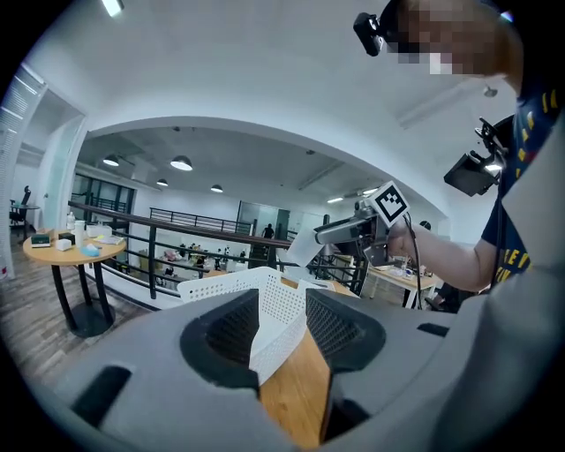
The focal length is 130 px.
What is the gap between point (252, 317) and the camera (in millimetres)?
82

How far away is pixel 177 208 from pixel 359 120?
268.70 inches

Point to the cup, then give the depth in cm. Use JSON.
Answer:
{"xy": [302, 247], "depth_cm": 26.9}

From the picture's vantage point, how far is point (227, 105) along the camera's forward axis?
1.08m

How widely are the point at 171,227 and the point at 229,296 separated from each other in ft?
4.67

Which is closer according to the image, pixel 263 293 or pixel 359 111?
pixel 263 293

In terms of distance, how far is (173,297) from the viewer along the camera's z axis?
1.10 m

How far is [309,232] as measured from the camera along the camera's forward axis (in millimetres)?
262

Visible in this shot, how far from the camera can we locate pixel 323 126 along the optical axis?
52.20 inches

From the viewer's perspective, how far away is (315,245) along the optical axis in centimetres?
25.9

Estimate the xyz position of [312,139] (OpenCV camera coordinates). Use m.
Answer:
(0.344, -0.933, 1.290)

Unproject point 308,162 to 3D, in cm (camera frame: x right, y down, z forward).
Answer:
(86.0, -197.8, 395.3)

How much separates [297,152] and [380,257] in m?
3.93

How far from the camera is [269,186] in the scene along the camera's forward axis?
5956 mm

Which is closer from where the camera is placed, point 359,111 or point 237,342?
point 237,342

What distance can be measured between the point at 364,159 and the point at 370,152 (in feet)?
0.72

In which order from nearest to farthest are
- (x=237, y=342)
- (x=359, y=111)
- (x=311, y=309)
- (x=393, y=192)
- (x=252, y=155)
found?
(x=237, y=342) < (x=311, y=309) < (x=393, y=192) < (x=359, y=111) < (x=252, y=155)

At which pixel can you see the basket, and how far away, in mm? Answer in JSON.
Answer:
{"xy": [278, 309], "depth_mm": 460}

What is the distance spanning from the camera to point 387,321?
0.04m
